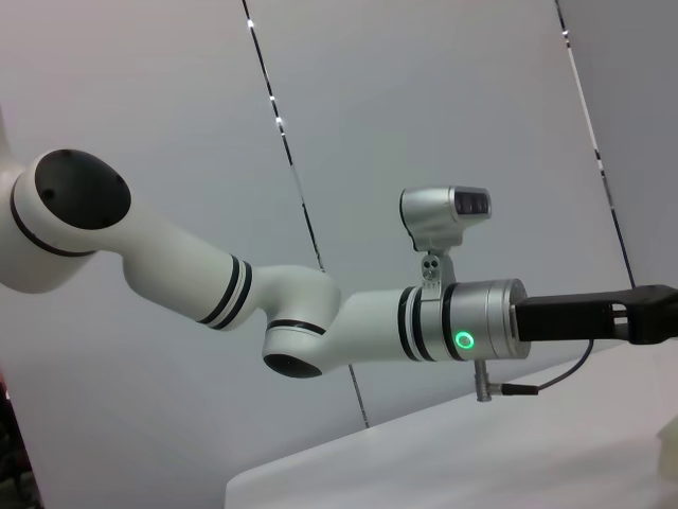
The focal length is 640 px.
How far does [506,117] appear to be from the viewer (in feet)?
2.814

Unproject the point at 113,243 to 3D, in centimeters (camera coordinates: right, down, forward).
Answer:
(-16.1, -0.9, 44.9)

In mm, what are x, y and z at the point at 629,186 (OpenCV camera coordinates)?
(363, -89, 830)

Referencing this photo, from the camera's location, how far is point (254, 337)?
81.5 centimetres

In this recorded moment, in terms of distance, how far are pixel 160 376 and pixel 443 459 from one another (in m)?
0.361

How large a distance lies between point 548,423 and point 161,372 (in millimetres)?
457

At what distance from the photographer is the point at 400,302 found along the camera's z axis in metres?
0.507

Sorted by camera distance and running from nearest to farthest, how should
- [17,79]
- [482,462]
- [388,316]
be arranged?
[388,316] → [482,462] → [17,79]

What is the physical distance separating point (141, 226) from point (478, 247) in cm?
51.5

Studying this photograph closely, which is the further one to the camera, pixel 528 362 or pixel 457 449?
pixel 528 362

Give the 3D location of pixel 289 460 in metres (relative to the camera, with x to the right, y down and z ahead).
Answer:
(-0.069, 0.250, 0.787)

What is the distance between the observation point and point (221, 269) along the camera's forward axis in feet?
1.638

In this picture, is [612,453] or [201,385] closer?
[612,453]

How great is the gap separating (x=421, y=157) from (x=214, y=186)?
0.891 ft

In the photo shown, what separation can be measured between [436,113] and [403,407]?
15.40 inches

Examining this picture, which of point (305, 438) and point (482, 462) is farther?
point (305, 438)

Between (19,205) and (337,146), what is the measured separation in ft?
1.546

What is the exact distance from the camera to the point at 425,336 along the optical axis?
1.609 feet

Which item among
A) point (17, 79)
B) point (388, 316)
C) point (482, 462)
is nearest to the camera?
point (388, 316)

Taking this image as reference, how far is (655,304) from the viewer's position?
438mm

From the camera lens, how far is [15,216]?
0.427 m

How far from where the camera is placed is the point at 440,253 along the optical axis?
0.498m

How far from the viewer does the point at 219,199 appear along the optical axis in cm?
82.0
